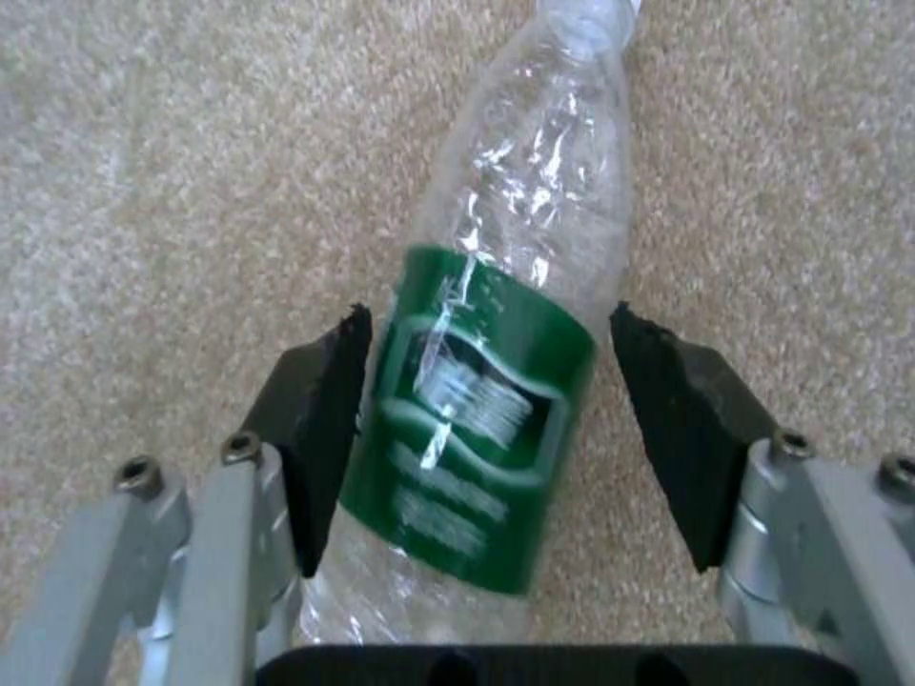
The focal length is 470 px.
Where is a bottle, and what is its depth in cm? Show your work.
Location: (541, 139)
Edge pixels: (395, 299), (594, 353)
Size in pixels = sqrt((594 - 395)^2 + (353 - 299)^2) = 206 px
Real size: about 5.7 cm
Depth = focal length * real size / size in pixels = 470 * 5.7 / 206 = 13.0 cm
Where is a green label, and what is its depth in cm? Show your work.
Location: (484, 365)
Edge pixels: (372, 391), (567, 448)
Size in pixels = sqrt((567 - 372)^2 + (448 - 391)^2) = 203 px
Real size: about 5.6 cm
Depth = focal length * real size / size in pixels = 470 * 5.6 / 203 = 13.0 cm
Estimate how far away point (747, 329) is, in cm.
17.3
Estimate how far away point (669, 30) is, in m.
0.183
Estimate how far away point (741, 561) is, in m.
0.085
